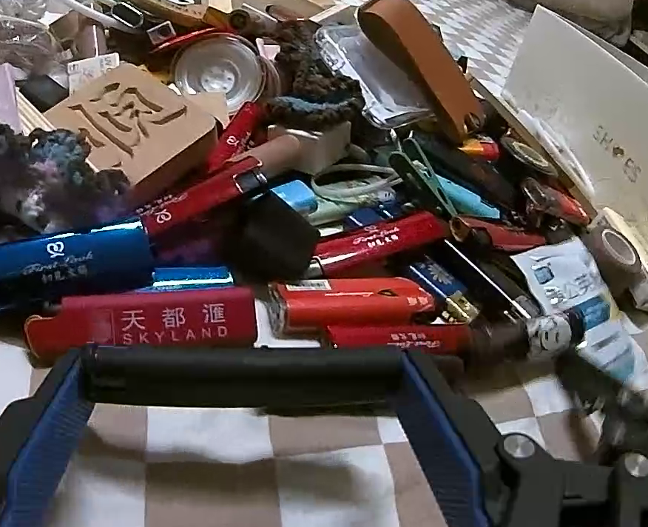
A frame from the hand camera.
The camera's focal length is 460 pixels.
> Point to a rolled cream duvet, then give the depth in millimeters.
not in frame
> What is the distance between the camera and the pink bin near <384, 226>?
no pink bin visible
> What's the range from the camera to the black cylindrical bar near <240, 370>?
108 mm
